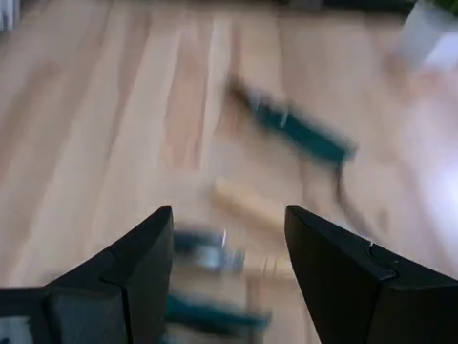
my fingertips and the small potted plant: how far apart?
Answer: 42.2 centimetres.
